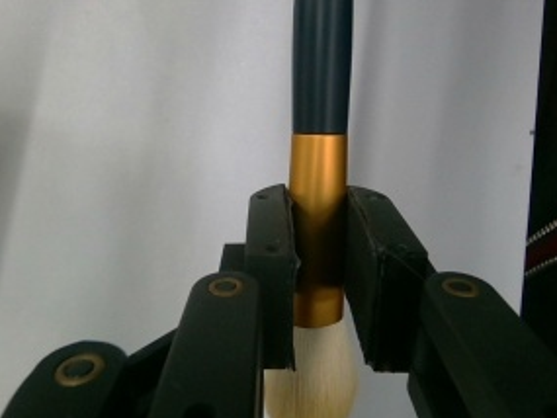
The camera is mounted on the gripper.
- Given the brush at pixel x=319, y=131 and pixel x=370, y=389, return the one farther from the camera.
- Pixel x=370, y=389
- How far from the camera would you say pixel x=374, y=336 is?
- 7.6 cm
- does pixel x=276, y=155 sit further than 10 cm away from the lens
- Yep
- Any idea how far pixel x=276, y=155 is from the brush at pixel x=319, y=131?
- 12.8 cm
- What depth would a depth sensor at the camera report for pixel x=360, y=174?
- 20.9 cm
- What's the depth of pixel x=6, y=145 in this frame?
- 20.5 cm
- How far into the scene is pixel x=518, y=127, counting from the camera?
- 21.4 cm
